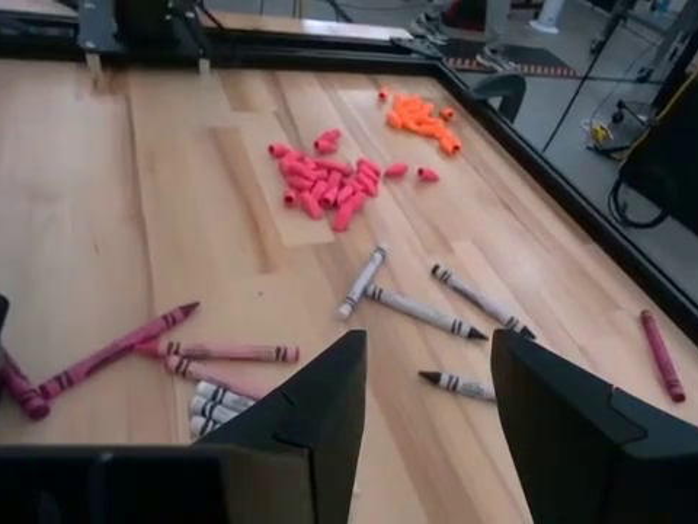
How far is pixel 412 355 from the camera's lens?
307 mm

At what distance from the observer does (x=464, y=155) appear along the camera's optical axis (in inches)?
20.30

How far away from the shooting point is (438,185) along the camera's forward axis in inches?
18.10

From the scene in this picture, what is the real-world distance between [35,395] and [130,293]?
81mm

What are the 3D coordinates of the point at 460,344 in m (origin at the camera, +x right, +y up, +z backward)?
(0.078, -0.057, -0.320)

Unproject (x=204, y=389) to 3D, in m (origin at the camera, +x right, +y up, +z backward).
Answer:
(-0.077, -0.069, -0.261)

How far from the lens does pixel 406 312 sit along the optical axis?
33.2cm

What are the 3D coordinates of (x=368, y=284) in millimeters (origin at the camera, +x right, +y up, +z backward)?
(15, -16, -343)

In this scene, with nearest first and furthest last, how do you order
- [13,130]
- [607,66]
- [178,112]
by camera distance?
[13,130] → [178,112] → [607,66]

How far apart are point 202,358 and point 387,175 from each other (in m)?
0.254

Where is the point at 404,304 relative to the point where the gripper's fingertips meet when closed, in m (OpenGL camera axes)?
(0.020, -0.011, -0.224)

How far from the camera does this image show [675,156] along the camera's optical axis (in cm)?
203.3

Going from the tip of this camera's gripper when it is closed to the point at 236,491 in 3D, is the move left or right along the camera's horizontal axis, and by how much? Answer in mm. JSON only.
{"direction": "left", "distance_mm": 29}

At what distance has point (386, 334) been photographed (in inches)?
12.47

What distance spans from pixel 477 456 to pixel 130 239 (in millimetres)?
271

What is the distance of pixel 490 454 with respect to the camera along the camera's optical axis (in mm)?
263

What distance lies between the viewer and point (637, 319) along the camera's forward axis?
367mm

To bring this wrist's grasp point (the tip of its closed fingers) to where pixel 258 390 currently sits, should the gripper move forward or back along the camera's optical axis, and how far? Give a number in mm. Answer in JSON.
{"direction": "forward", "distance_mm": 160}

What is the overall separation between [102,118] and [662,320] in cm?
52.2

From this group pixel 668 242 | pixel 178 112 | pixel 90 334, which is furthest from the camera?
pixel 668 242

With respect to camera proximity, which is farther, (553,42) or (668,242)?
(553,42)

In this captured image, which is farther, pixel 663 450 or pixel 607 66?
pixel 607 66

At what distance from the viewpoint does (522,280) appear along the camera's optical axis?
380 millimetres

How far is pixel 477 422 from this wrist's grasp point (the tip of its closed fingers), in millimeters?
196

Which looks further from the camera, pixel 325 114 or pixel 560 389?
pixel 325 114

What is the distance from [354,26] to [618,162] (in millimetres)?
2315

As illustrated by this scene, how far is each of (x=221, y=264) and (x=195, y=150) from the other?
0.482ft
